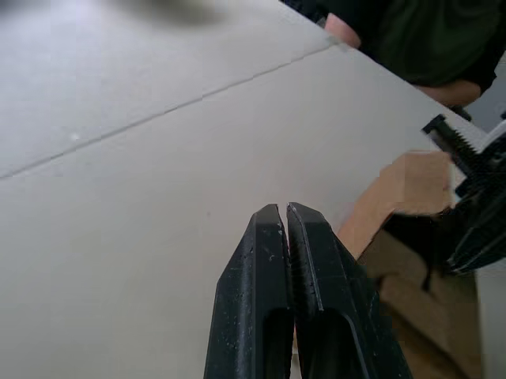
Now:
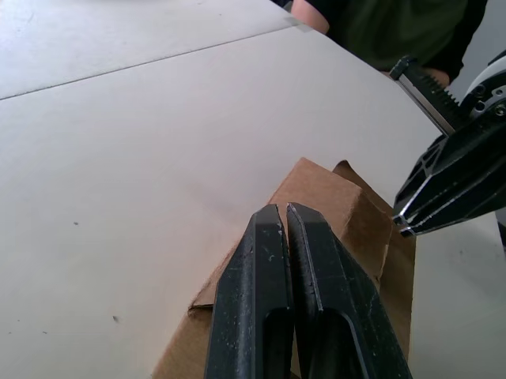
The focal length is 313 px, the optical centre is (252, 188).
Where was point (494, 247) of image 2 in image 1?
out of view
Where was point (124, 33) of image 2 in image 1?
[194, 62]
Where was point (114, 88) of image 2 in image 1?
[195, 115]
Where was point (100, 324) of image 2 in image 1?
hidden
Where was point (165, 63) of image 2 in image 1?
[231, 90]
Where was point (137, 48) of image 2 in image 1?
[207, 76]
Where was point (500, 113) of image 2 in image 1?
out of view
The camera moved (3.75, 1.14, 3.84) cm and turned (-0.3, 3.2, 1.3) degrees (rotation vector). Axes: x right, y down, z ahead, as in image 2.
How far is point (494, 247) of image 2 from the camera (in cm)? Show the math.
Match in image 1: out of view, so can't triangulate
Estimated depth ≈ 27.9 cm
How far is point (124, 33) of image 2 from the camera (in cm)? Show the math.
Match in image 1: (194, 62)
Lens distortion: small
Corrected for the turn = (194, 62) rotated by (0.3, -3.2, -1.3) degrees = (173, 60)
Parallax in x = 173 − 124 = 49 px
Pixels from centre = 173 − 252 = -79 px
Depth = (focal length × move right − pixels from centre × move ahead) ÷ parallax = (313 × 3.75 − (-79) × 3.84) ÷ 49 = (1173.75 − (-303.36)) ÷ 49 = 1477.11 ÷ 49 = 30.1 cm
